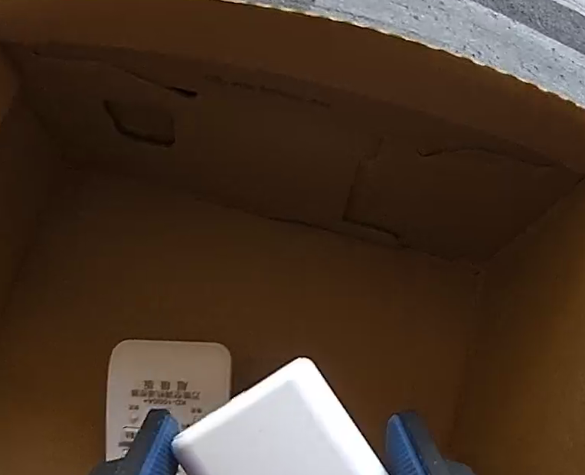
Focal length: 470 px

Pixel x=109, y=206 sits 21.2 cm from the camera.
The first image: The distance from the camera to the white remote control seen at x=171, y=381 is 16.2 cm.
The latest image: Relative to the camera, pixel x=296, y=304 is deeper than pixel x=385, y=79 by 7.5 cm.
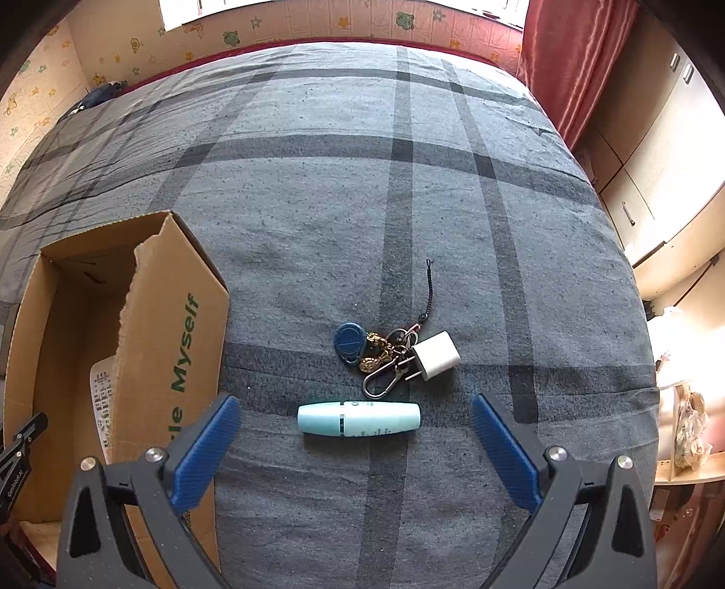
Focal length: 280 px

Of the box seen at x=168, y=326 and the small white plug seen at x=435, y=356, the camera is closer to the box.
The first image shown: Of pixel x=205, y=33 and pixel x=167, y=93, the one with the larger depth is pixel x=167, y=93.
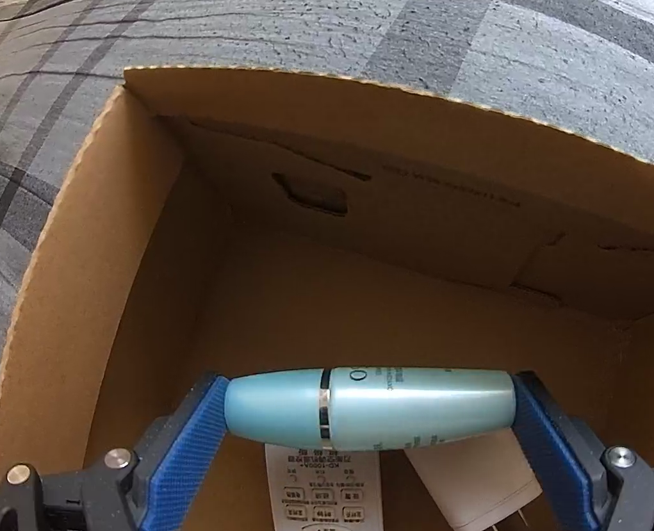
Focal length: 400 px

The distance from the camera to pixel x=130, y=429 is 15.4 cm.
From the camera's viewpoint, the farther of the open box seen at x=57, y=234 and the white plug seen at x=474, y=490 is the white plug.
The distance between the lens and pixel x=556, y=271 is 12.9 cm.
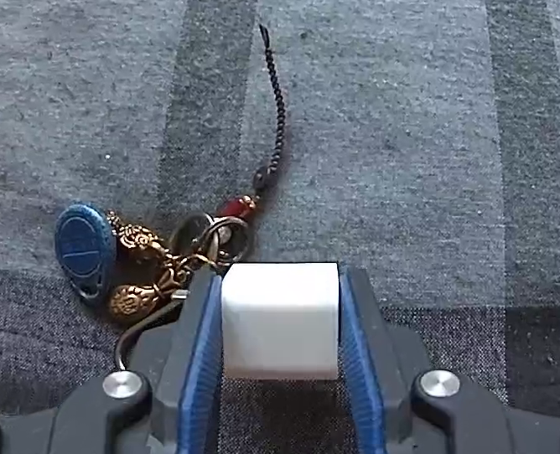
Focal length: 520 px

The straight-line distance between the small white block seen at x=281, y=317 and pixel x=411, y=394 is 5.1 cm.
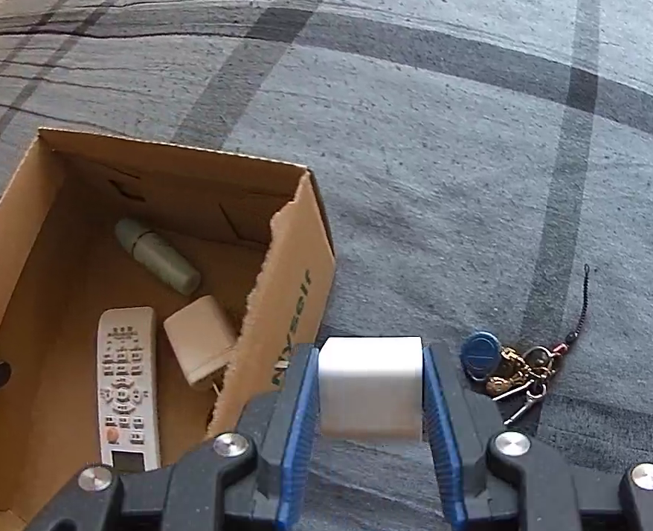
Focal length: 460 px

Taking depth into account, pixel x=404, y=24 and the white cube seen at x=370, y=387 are 40.4 cm apart.
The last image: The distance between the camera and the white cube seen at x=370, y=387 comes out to 11.9 cm.
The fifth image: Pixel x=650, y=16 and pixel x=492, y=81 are 26.3 cm apart.
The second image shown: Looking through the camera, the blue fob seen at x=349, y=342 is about 22.0 cm away.
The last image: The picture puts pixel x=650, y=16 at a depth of 38.0 cm.
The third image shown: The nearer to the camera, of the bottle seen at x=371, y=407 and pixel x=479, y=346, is the bottle seen at x=371, y=407.
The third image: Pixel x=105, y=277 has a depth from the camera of 12.0 cm.
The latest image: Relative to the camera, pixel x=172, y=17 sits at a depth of 47.3 cm.
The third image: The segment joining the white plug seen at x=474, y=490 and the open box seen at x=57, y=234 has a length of 17.0 cm.
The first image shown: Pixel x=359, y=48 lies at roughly 11.9 cm from the camera.
